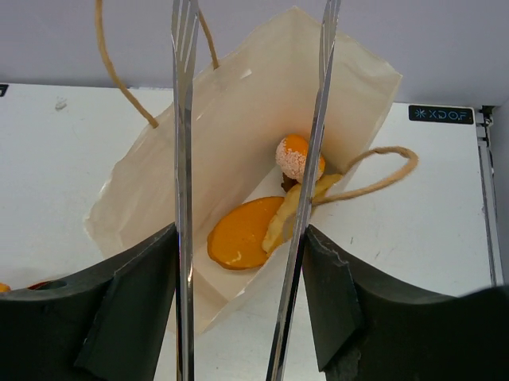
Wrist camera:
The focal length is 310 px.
(1) Left of the end effector or right of it, where's the orange bun near (234, 242)?
Solution: left
(2) Tell me how far into the scene the orange bun near (234, 242) sits, measured from the camera. In m, please.
Solution: 0.484
